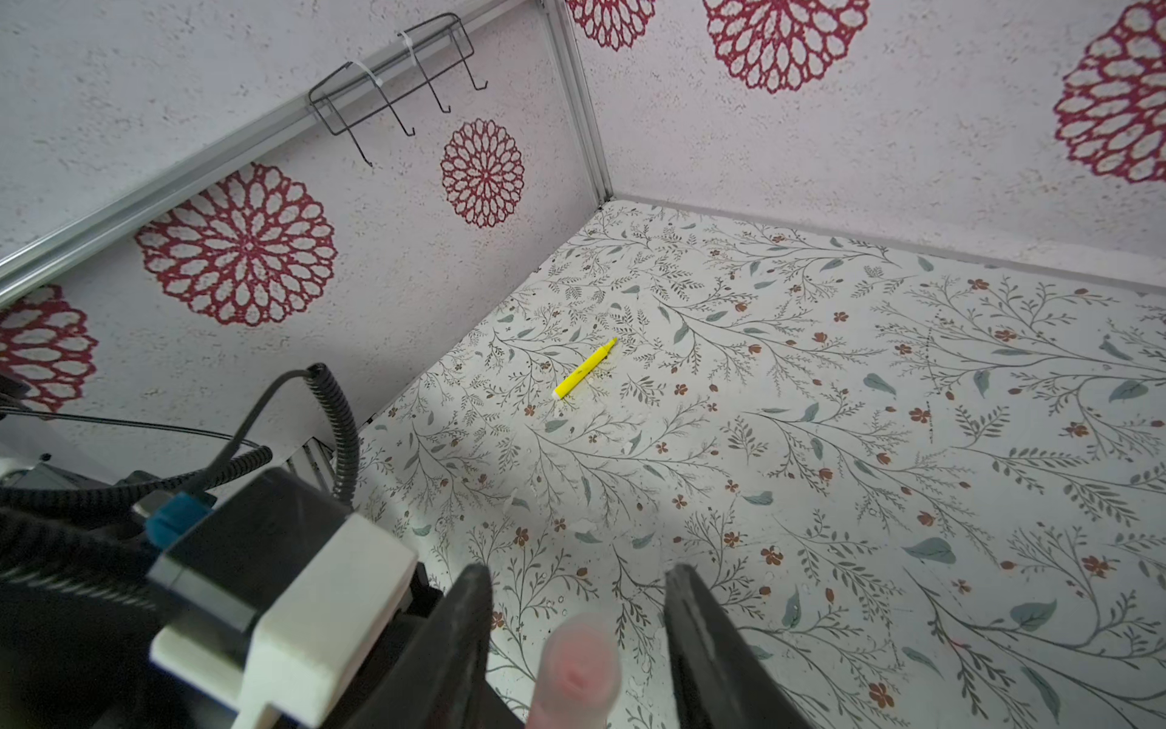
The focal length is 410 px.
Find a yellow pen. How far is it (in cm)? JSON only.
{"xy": [593, 360], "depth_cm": 57.4}
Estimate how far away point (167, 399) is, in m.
0.539
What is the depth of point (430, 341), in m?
0.774
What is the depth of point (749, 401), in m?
0.470
